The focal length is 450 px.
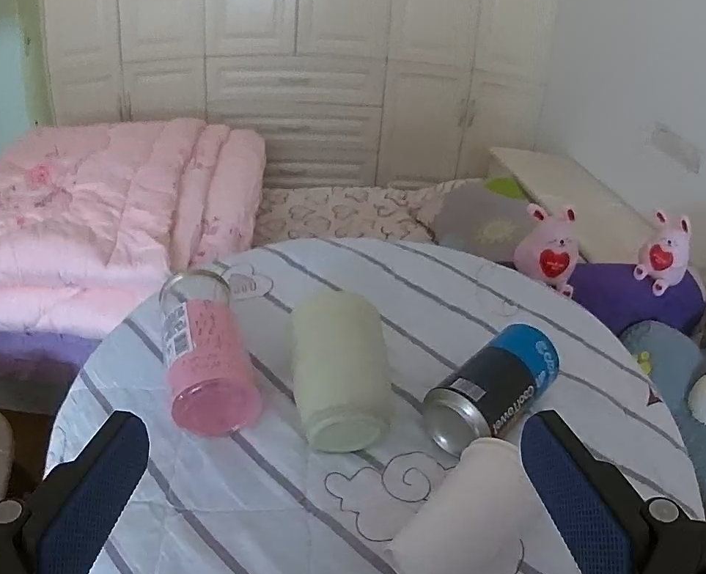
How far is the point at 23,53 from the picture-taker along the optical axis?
7.828 feet

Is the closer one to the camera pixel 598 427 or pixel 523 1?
pixel 598 427

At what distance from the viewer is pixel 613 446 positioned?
0.326 m

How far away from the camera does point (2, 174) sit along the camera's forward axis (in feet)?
3.405

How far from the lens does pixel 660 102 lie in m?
1.163

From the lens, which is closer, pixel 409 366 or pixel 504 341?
pixel 504 341

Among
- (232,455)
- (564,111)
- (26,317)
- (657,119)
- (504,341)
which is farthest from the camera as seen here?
(564,111)

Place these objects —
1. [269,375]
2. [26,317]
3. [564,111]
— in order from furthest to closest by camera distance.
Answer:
[564,111] → [26,317] → [269,375]

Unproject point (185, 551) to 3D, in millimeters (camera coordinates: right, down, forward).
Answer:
(-104, 168, 236)

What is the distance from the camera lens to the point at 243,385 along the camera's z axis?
297mm

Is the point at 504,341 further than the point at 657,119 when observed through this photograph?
No

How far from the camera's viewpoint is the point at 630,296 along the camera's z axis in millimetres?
776

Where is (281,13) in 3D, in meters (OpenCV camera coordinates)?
(-0.291, -1.154, 1.640)

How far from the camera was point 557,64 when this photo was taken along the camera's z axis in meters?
1.762

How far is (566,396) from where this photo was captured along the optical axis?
37.1 centimetres

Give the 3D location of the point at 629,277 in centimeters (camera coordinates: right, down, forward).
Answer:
(56.5, -1.9, 79.9)

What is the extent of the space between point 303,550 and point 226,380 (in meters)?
0.124

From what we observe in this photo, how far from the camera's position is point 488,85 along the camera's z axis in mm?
1892

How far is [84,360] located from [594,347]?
95.0 centimetres

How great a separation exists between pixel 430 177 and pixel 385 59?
0.619 m

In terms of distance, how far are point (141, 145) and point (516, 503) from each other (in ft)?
4.499

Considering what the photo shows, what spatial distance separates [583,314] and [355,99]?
1.681m

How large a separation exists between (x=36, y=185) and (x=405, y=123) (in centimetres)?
155.8
